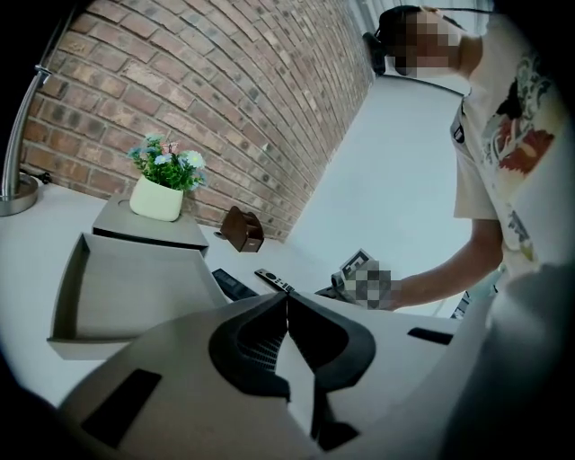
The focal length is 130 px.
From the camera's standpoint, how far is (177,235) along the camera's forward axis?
0.812 ft

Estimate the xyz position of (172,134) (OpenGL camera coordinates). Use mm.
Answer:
(-324, 268, -273)

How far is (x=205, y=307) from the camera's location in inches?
7.37

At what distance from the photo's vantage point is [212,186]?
448 mm

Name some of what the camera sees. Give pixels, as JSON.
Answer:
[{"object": "container", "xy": [135, 287]}]

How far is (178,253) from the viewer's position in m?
0.23

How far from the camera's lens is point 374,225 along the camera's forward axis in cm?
74.0

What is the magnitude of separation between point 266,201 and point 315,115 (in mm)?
552

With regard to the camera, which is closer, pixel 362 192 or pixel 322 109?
pixel 322 109

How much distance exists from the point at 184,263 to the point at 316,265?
0.76 meters

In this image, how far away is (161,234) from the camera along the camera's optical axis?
0.700ft

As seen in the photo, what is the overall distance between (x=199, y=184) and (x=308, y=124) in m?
0.61

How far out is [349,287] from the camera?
7.33 inches

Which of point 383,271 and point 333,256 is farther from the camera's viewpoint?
point 333,256

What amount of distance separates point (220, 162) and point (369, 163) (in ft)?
2.97

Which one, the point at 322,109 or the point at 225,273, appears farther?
the point at 322,109

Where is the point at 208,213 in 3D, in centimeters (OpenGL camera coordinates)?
(-30.1, 5.7, -48.6)

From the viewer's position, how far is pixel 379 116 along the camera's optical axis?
0.78 meters
